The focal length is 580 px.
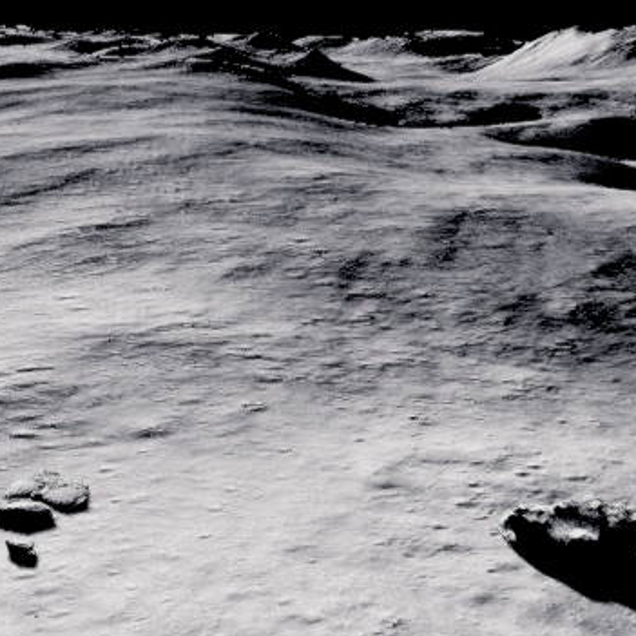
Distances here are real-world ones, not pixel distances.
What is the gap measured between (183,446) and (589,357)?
2413 centimetres

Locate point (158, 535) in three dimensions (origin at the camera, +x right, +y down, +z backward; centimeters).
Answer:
(-387, 526, -1321)

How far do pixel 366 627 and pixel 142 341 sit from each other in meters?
19.6

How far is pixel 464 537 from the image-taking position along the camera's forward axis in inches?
589

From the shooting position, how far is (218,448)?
18502 mm

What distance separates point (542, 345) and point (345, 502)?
71.3 feet

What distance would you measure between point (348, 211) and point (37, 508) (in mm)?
46222

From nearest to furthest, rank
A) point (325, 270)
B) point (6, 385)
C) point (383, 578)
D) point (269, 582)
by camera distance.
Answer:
point (269, 582) → point (383, 578) → point (6, 385) → point (325, 270)

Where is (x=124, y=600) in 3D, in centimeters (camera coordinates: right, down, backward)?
(-386, 561, -1063)

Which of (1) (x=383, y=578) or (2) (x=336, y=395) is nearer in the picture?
(1) (x=383, y=578)

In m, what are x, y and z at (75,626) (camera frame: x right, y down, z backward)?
(-4.49, 5.67, -9.75)

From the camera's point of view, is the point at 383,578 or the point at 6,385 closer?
the point at 383,578

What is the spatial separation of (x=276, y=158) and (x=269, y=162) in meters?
4.36

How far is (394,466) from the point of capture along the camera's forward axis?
18.7 m

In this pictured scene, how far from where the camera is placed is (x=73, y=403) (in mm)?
20767

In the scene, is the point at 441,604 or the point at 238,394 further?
the point at 238,394

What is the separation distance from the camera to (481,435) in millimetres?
22291

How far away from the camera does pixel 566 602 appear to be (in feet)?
41.6

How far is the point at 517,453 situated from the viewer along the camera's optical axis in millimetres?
21187

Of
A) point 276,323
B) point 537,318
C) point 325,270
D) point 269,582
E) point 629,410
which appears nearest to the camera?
point 269,582

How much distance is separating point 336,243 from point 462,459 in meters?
29.8

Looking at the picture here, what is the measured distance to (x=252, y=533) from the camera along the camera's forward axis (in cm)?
1378

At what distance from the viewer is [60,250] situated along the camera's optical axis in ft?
152
